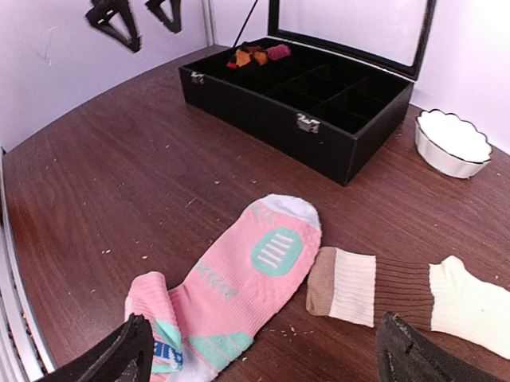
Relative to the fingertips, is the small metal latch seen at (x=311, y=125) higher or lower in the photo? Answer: higher
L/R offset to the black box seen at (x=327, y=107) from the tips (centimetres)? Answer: 9.6 to the right
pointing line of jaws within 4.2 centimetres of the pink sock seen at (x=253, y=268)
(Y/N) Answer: N
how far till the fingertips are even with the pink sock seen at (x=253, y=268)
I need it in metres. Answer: 0.135
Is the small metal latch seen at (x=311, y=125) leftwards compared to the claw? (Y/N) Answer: N
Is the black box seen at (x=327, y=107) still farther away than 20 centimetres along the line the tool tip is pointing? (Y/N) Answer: Y
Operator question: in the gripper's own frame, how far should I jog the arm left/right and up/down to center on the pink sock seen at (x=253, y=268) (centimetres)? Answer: 0.7 to the left, then 8.1 down
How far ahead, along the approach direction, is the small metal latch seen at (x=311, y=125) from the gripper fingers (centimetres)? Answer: 25.0
